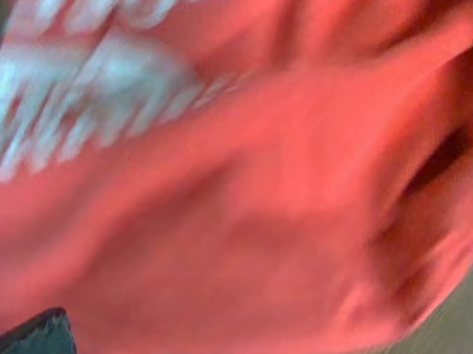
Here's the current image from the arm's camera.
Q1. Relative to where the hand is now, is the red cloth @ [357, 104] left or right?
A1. Right.

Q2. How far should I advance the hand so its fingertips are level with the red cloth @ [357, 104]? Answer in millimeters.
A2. 134 mm.

